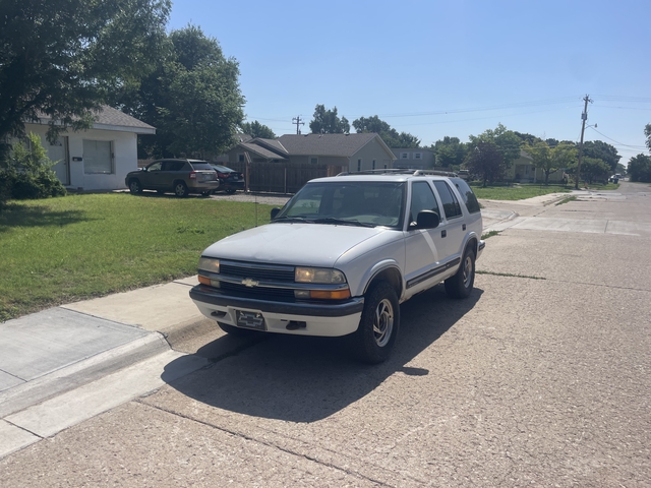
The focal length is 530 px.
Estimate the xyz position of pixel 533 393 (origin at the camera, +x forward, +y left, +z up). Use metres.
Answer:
(4.57, -1.78, -1.29)

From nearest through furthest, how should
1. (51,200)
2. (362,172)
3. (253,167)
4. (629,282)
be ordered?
(362,172)
(629,282)
(51,200)
(253,167)

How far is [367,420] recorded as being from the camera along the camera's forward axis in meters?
4.09

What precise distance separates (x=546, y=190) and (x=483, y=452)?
159 feet

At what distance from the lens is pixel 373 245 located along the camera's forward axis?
5.12 meters

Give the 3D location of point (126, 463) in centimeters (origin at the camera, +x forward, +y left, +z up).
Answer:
(352, 131, -145)

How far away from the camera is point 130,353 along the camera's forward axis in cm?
529

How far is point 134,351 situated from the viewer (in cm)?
534

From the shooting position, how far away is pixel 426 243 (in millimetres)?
6195

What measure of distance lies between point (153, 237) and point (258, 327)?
6.56m

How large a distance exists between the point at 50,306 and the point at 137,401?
106 inches

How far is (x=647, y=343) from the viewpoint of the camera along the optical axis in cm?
596

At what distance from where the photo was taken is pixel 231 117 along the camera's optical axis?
34469mm

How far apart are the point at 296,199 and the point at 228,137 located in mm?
29410

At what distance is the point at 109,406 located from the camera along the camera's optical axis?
4387 millimetres

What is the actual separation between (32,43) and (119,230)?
560 centimetres

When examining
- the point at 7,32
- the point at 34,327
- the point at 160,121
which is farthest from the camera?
the point at 160,121

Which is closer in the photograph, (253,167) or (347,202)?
(347,202)

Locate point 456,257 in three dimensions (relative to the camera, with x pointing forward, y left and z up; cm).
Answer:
(721, -177, -19)

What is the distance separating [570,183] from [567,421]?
262 feet

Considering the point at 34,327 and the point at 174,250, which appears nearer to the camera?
the point at 34,327

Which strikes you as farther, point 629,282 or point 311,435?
point 629,282

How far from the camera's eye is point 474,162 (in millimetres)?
60125
